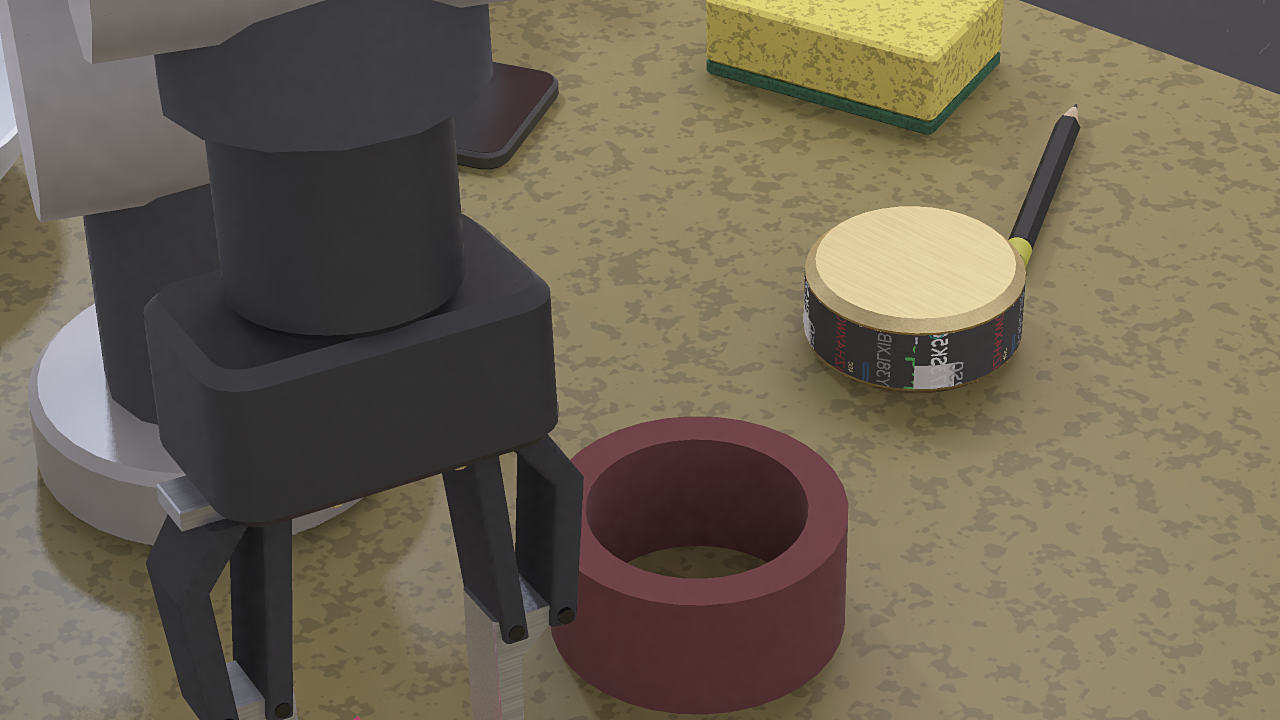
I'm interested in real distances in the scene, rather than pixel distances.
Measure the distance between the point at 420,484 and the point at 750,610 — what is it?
176 millimetres

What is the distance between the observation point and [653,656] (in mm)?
1059

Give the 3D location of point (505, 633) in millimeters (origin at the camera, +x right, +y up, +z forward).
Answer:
(-36, -73, 850)

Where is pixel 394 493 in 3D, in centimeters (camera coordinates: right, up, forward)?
(-9.0, -4.9, 117.0)

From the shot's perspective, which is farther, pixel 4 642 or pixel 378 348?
pixel 4 642

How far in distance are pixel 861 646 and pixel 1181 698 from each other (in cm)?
11.0

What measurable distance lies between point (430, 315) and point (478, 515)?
7.4cm

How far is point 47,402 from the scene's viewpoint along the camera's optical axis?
1160 mm

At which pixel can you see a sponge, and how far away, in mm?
(860, 53), 1361 mm

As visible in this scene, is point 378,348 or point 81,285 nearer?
point 378,348

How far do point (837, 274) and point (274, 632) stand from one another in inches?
17.82

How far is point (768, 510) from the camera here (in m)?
1.121

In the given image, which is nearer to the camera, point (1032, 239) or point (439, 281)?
point (439, 281)

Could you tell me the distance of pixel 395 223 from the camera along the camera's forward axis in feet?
2.486

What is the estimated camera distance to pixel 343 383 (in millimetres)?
770

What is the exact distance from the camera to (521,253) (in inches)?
51.06

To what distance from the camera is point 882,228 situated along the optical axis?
1245 mm

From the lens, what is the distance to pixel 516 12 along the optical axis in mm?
1457
